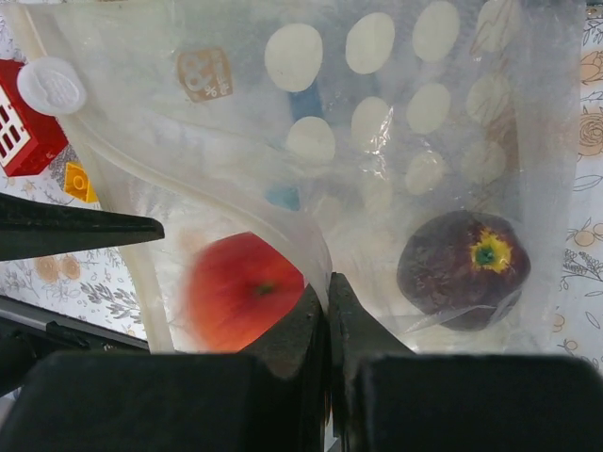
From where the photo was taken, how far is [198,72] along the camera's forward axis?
0.302 meters

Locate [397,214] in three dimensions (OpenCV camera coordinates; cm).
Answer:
(7.0, -0.9, 29.4)

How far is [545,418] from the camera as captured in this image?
0.029 meters

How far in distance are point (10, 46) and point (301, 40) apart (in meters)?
0.339

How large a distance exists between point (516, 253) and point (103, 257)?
397 mm

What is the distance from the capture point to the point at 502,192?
268 millimetres

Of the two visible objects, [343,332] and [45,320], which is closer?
[343,332]

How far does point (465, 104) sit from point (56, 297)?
482 mm

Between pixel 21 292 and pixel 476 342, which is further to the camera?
pixel 21 292

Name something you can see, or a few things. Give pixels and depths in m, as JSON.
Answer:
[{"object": "dark maroon fruit", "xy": [465, 268], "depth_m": 0.275}, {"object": "red block", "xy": [8, 127], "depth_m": 0.414}]

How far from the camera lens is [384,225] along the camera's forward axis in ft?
0.973

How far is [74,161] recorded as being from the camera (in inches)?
17.07

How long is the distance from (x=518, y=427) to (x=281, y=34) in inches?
12.05

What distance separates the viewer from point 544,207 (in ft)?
0.850

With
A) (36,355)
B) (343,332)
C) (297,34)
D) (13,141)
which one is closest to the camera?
(343,332)

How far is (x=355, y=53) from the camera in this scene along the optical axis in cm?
27.5

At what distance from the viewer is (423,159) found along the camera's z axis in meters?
0.280

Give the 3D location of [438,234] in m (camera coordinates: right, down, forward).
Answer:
(0.099, 0.006, 0.287)
